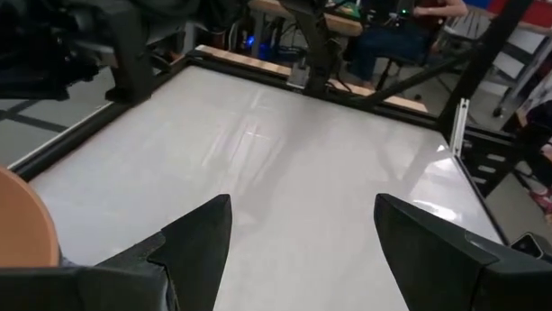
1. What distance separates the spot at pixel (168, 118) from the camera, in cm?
57.7 cm
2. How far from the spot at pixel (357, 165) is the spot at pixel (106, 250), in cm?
44.9 cm
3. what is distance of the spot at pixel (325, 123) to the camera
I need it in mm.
702 mm
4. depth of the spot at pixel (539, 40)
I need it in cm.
286.4 cm
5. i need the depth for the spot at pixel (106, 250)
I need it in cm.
33.7 cm
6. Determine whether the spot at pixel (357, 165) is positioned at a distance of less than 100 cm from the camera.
Yes
